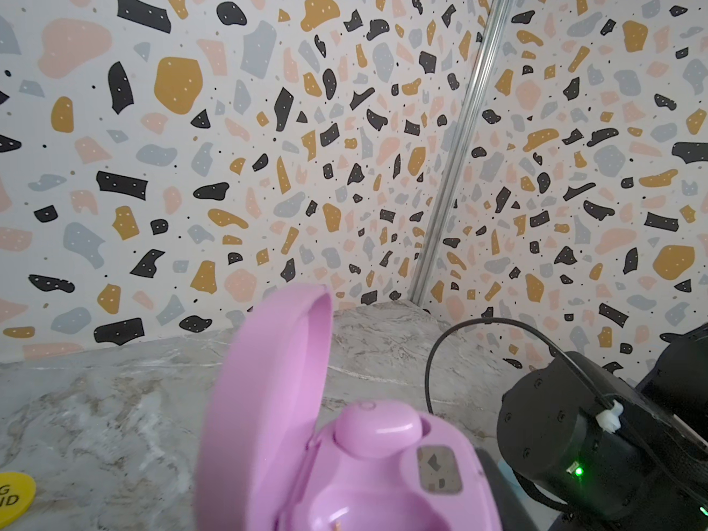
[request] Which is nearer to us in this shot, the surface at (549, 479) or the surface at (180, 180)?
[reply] The surface at (549, 479)
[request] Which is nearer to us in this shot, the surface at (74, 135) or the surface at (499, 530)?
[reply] The surface at (499, 530)
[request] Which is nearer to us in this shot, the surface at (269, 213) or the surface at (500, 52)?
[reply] The surface at (269, 213)
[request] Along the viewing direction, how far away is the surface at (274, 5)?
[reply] 51.1 centimeters
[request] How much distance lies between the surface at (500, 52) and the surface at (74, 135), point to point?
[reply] 81.7 centimeters
